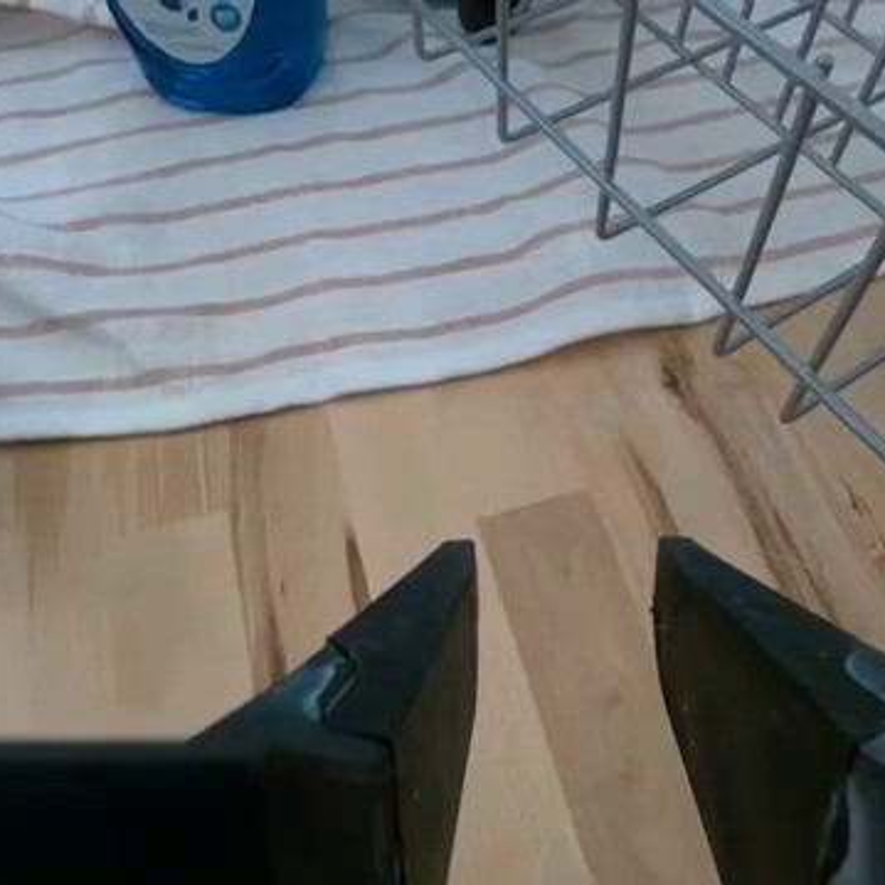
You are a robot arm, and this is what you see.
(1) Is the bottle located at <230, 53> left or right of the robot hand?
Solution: It's left for the bottle located at <230, 53>.
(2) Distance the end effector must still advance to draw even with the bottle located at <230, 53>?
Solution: Around 31.1 centimetres to go.
